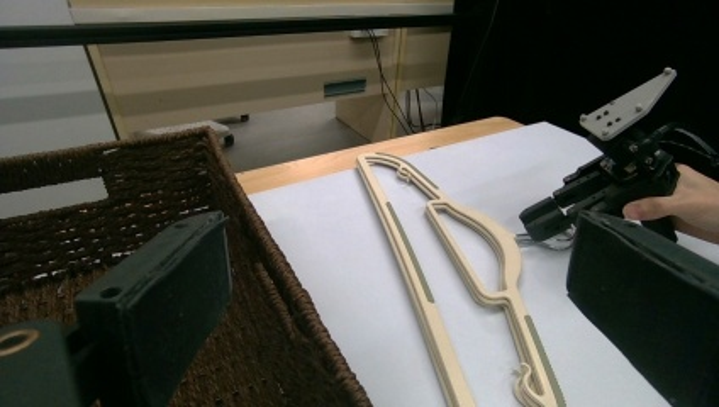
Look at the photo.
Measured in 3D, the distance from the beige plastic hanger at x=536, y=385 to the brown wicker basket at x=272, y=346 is 0.19 m.
